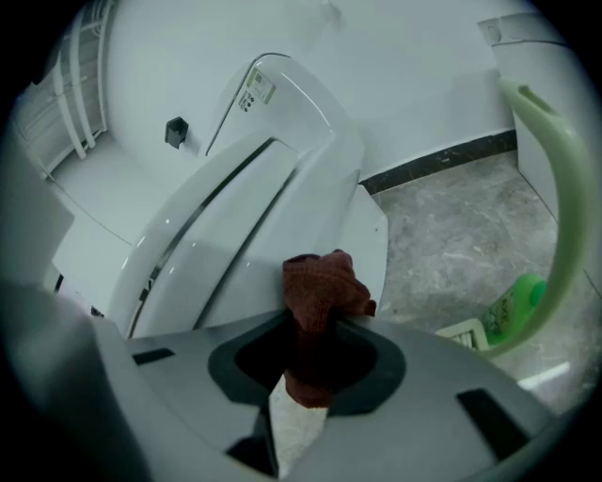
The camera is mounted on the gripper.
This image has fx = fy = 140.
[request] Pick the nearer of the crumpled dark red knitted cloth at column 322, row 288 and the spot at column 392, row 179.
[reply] crumpled dark red knitted cloth at column 322, row 288
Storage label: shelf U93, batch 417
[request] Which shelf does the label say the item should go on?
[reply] It should go on shelf U93.
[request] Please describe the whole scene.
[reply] This is a wide-angle view of a bathroom with a white toilet against a pale wall and a grey marbled floor. The gripper is at the bottom, with a dark reddish-brown cloth at its opening. On the right are a curved light green handle and a green bottle, and a white rack stands at the upper left.
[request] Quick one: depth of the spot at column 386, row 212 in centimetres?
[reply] 55.2
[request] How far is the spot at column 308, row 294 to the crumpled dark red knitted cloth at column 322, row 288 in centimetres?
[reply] 0.9
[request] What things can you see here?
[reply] I can see a white toilet, a dark red cloth, a green bottle, a curved light green handle, a white rack and a grey floor.
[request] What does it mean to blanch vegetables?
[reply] Boil them briefly, then cool them in ice water.
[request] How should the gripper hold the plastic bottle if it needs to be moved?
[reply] Grip it gently around the body and keep it upright so that nothing leaks and the plastic isn't crushed.
